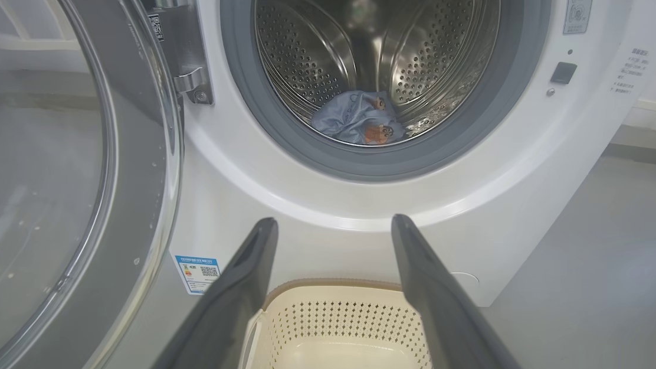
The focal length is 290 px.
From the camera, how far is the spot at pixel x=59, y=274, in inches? Depth: 8 in.
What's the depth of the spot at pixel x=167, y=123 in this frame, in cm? Close to 17 cm.
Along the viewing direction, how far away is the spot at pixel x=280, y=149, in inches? I'd estimate 14 in.
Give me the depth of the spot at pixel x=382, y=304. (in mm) Its depth is about 457 mm.
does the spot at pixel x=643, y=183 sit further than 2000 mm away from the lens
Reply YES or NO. NO
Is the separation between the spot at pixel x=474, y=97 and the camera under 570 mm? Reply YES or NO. YES
